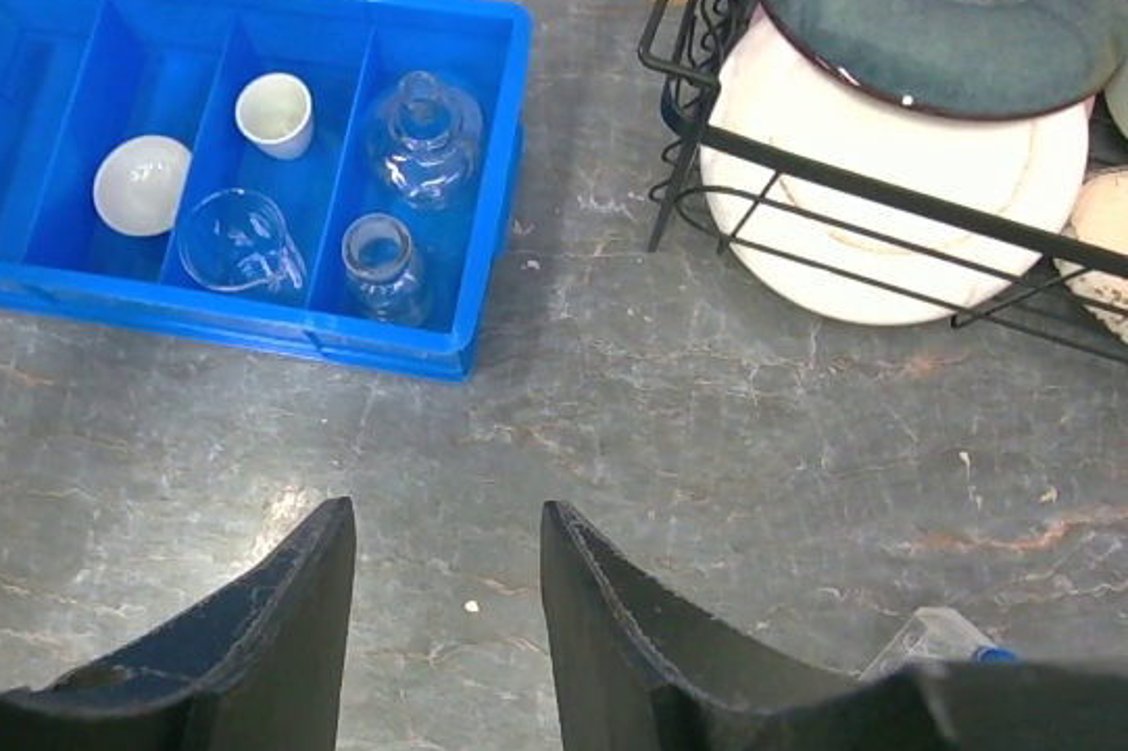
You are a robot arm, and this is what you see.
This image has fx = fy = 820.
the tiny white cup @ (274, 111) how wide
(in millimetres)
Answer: I'd estimate 44 millimetres.
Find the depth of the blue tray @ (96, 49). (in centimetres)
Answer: I'd estimate 48.2 centimetres.
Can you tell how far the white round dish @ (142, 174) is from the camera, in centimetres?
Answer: Maybe 49.0 centimetres.
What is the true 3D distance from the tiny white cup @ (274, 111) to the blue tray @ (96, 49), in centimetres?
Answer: About 11.1 centimetres.
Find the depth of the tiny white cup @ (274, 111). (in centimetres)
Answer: Depth: 48.8 centimetres.
